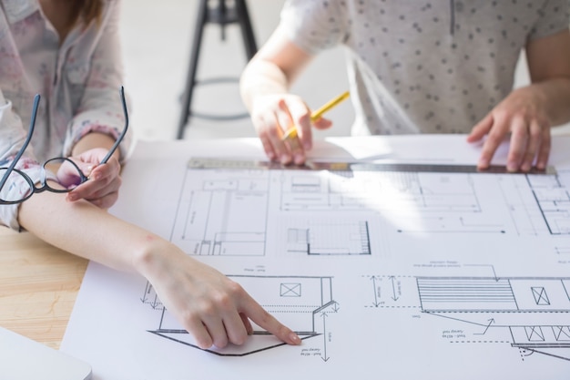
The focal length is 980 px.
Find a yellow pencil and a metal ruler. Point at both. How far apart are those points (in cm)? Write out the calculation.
Yellow pencil: at (318, 114), depth ≈ 134.6 cm
Metal ruler: at (351, 166), depth ≈ 130.0 cm
Gap across the image ≈ 8.4 cm
Depth gap = 134.6 − 130.0 = 4.6 cm
Straight-line distance = √(gap across the image² + depth gap²) = √(8.4² + 4.6²) = 9.6 cm
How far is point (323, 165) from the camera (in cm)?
130.4
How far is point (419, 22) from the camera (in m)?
1.482
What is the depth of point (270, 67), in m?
1.500
